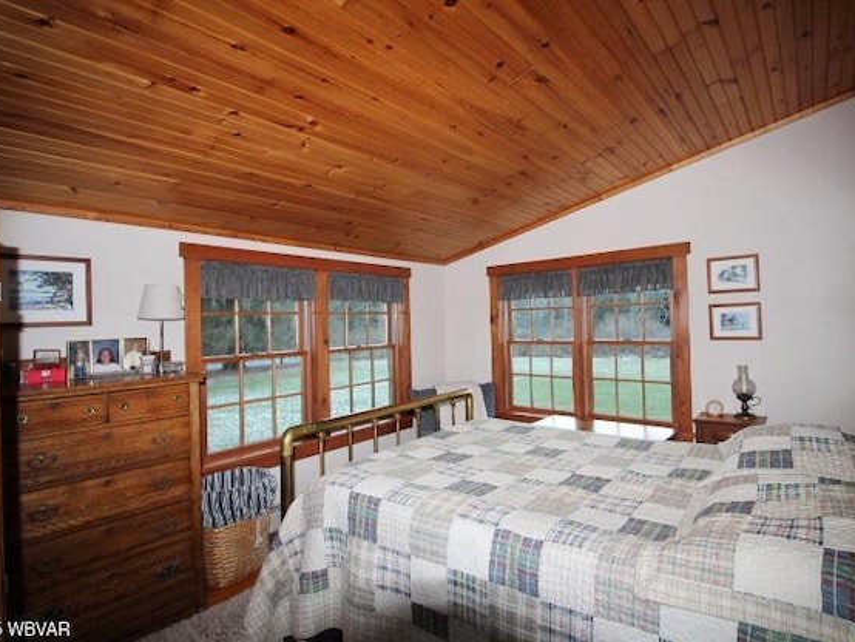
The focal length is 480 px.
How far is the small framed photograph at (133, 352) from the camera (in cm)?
273.6
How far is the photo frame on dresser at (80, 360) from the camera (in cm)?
251.4
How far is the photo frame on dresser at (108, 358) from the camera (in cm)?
265.6
